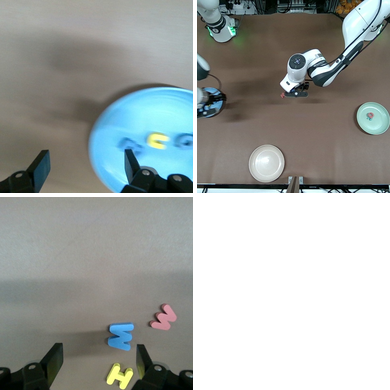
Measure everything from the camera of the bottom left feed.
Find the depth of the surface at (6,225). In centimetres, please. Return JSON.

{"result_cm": 19.6}

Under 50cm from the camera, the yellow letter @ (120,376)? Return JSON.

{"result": true}

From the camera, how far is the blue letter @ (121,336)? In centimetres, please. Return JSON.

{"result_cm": 20.5}

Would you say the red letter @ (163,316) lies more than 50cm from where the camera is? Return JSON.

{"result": false}

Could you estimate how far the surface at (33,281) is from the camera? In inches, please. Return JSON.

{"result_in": 8.1}

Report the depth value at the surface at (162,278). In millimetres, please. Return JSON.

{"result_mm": 196}

